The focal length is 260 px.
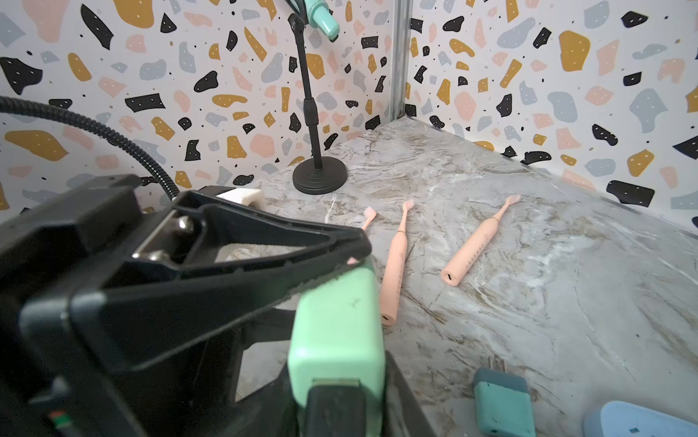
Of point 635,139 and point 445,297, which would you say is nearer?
point 445,297

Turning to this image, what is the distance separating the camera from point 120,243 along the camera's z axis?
0.074 meters

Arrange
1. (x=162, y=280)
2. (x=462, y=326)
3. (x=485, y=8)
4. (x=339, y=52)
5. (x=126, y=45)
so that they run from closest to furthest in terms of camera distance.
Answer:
(x=162, y=280) < (x=462, y=326) < (x=126, y=45) < (x=485, y=8) < (x=339, y=52)

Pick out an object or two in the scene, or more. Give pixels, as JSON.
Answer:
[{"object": "black cable plug", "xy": [335, 404]}]

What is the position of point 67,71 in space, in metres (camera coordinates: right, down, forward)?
(-0.419, -0.203, 0.371)

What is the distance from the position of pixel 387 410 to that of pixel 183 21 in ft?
1.886

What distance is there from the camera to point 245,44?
0.487 metres

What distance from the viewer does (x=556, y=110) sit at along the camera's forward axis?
19.15 inches

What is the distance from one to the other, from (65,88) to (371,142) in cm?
55.2

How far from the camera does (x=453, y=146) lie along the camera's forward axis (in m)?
0.602

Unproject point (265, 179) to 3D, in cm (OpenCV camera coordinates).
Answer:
(-17.9, -7.7, 55.0)

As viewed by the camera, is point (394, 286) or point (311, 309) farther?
point (394, 286)

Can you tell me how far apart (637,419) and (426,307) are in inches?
7.09

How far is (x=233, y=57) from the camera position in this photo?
486 millimetres

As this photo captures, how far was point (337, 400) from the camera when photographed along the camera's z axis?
0.062 meters

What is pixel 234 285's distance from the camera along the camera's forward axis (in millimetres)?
69

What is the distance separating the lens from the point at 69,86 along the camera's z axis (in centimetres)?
37.8

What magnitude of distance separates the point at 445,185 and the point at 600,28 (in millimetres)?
304
